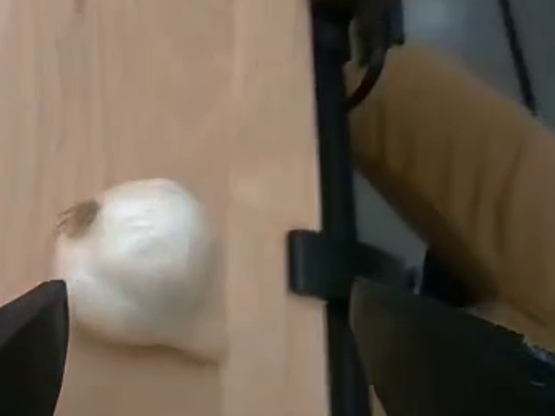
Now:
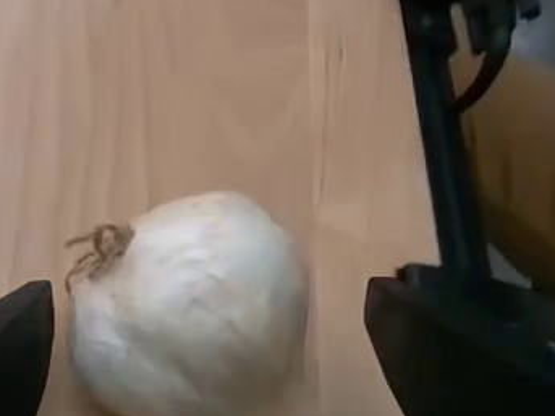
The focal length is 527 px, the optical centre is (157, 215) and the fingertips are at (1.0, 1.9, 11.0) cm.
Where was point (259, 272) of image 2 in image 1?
[182, 235]
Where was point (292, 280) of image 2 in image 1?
[204, 240]
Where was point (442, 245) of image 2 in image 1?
[324, 215]
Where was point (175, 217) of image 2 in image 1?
[128, 196]
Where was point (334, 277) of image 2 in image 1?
[241, 235]
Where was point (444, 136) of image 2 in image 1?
[336, 129]
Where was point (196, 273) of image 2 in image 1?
[142, 234]
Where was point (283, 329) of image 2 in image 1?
[198, 272]
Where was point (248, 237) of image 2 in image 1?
[177, 212]
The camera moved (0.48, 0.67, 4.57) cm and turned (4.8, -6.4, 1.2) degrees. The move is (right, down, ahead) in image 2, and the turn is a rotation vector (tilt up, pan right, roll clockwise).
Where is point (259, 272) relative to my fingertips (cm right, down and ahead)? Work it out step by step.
In image 1: (182, 235)
Lens distortion: small
With the camera's turn undone = (182, 235) rotated by (-4.8, 6.4, -1.2) degrees = (243, 279)
Shift in x = 243 - 259 = -16 px
Pixels from centre = 243 - 157 = 86 px
Depth = (focal length * move right - pixels from centre * move ahead) / shift = (527 * 0.48 - 86 * 4.57) / (-16) = (252.96 - 393.02) / (-16) = -140.06 / (-16) = 8.8 cm
Right of the camera = (x - centre x) * depth / focal length = (259 - 157) * 8.8 / 527 = 1.7 cm
Down from the camera = (y - centre y) * depth / focal length = (272 - 215) * 8.8 / 527 = 1.0 cm
Offset = (right, down, depth) - fingertips = (1.7, 1.0, 8.8) - (1.0, 1.9, 11.0) = (0.7, -0.9, -2.2) cm
Would closing now pinch that exact spot? maybe
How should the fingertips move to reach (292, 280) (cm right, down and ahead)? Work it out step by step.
In image 1: (204, 240)
Lens distortion: small
With the camera's turn undone = (204, 240) rotated by (-4.8, 6.4, -1.2) degrees = (266, 284)
Shift in x = 266 - 292 = -26 px
Pixels from centre = 266 - 157 = 109 px
Depth = (focal length * move right - pixels from centre * move ahead) / shift = (527 * 0.48 - 109 * 4.57) / (-26) = (252.96 - 498.13) / (-26) = -245.17 / (-26) = 9.4 cm
Right of the camera = (x - centre x) * depth / focal length = (292 - 157) * 9.4 / 527 = 2.4 cm
Down from the camera = (y - centre y) * depth / focal length = (280 - 215) * 9.4 / 527 = 1.2 cm
Offset = (right, down, depth) - fingertips = (2.4, 1.2, 9.4) - (1.0, 1.9, 11.0) = (1.4, -0.7, -1.6) cm
Would closing now pinch that exact spot? maybe
